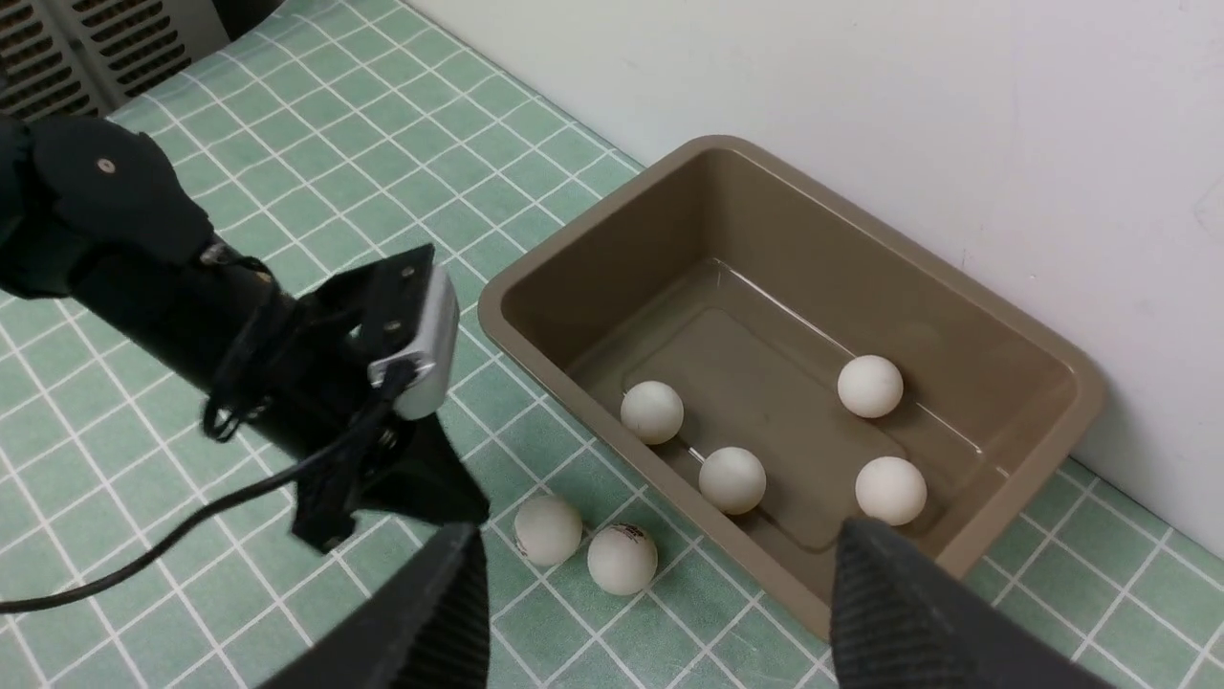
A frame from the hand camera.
If you counted objects on each side of the photo's vertical midline, which side's count, right or left, would leave out the plain ball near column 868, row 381?
1) right
2) left
2)
If the robot grabbed at the view's centre and missed the gridded cloth near column 359, row 144, which way should the next attempt move, left or right?
1) left
2) right
1)
Starting at the middle of the photo, does the path to the plain ball head towards or away from the right border?
1) towards
2) away from
1)
